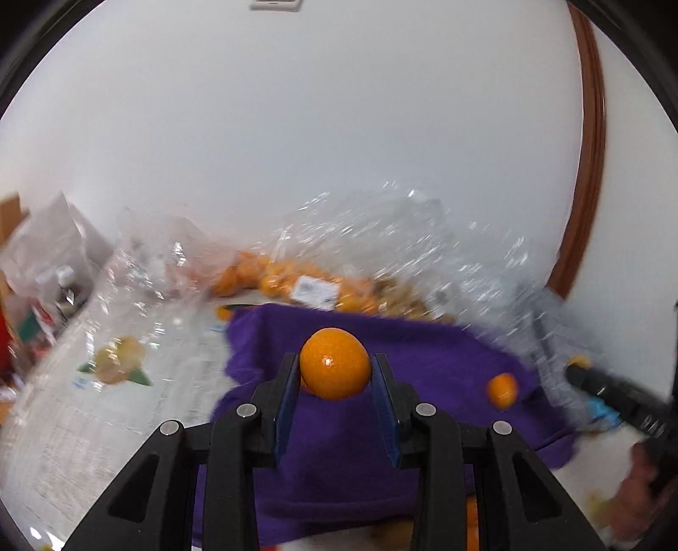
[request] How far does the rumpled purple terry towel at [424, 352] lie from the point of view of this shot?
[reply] 30.3 cm
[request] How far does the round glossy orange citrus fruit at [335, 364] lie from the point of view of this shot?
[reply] 10.9 cm
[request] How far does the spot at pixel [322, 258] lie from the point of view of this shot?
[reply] 37.4 cm
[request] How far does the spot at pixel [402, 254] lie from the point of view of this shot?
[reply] 38.8 cm
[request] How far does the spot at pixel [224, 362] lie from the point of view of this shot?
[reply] 23.4 cm
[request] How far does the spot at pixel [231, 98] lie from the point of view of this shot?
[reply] 30.5 cm
